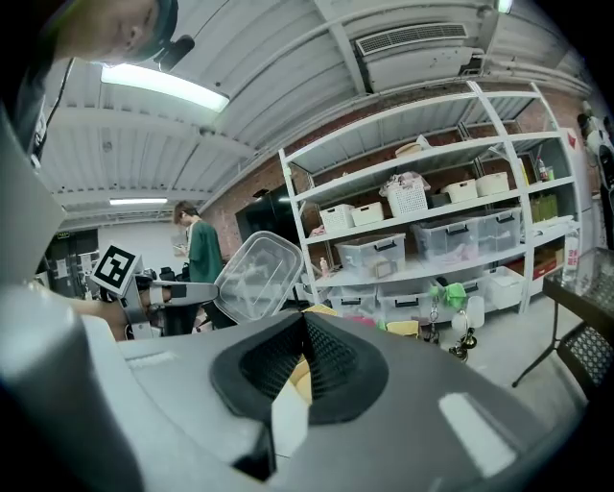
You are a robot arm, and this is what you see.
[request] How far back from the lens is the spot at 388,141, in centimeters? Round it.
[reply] 126 centimeters.
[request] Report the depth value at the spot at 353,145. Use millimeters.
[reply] 1271 millimeters.
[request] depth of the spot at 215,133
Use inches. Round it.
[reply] 49 inches.
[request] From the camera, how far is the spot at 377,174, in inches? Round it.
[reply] 42 inches.
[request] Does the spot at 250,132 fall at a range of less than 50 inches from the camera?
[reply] No.
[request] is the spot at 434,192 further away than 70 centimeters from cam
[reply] Yes.
